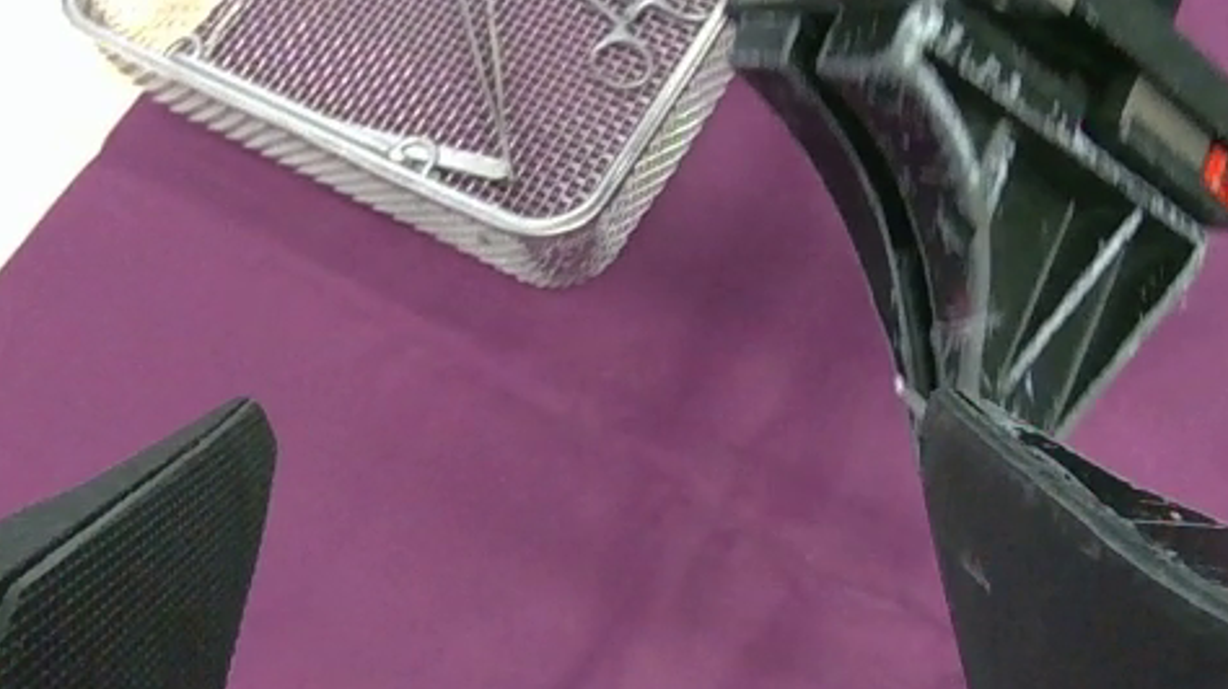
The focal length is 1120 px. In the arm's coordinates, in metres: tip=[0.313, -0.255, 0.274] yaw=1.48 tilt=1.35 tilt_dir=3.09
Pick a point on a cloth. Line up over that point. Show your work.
Cloth: at (597, 687)
Where the gripper would land: (716, 679)
Gap right in the picture ≈ -0.040 m
Gap up in the picture ≈ -0.002 m
Picture right, in the arm's axes = (cos(yaw), sin(yaw)) = (cos(1.48), sin(1.48)) = (0.091, 0.996)
Picture up, in the arm's axes = (-sin(yaw), cos(yaw)) = (-0.996, 0.091)
Move = gap right × picture right + gap up × picture up = -0.040 × (0.091, 0.996) + (-0.002) × (-0.996, 0.091) = (-0.002, -0.040) m
Target = tip + move = (0.313, -0.255) + (-0.002, -0.040) = (0.311, -0.295) m
Length of the move = √((-0.002)² + (-0.040)²) = 0.040 m
Lined up already (within 0.02 m)? 0.040 ≥ 0.02, so no
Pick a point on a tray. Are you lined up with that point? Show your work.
Tray: at (283, 34)
Where the gripper would land: (716, 679)
Gap right in the picture ≈ -0.180 m
Gap up in the picture ≈ 0.275 m
Picture right, in the arm's axes = (cos(yaw), sin(yaw)) = (cos(1.48), sin(1.48)) = (0.091, 0.996)
Picture up, in the arm's axes = (-sin(yaw), cos(yaw)) = (-0.996, 0.091)
Move = gap right × picture right + gap up × picture up = -0.180 × (0.091, 0.996) + 0.275 × (-0.996, 0.091) = (-0.290, -0.154) m
Target = tip + move = (0.313, -0.255) + (-0.290, -0.154) = (0.023, -0.409) m
Length of the move = √((-0.290)² + (-0.154)²) = 0.328 m
Lined up (within 0.02 m)? 0.328 ≥ 0.02, so no
